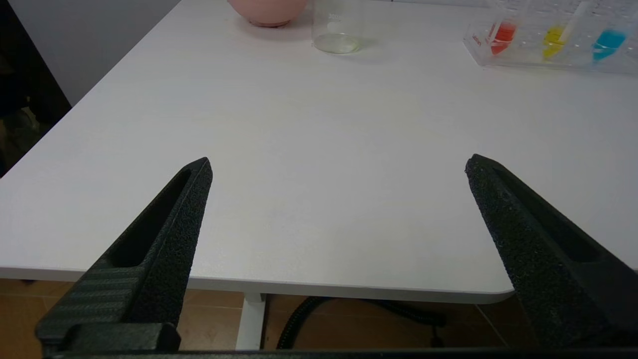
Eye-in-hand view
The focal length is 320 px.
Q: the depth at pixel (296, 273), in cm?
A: It's roughly 22.2 centimetres from the lens.
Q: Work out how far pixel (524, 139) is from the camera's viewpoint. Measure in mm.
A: That's 338 millimetres.
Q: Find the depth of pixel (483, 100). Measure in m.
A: It's 0.388 metres away.
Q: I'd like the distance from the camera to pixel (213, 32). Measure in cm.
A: Looks like 49.4 centimetres.
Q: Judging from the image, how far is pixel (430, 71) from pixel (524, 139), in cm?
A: Somewhere around 15.4 centimetres.
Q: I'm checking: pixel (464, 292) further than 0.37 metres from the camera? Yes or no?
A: No
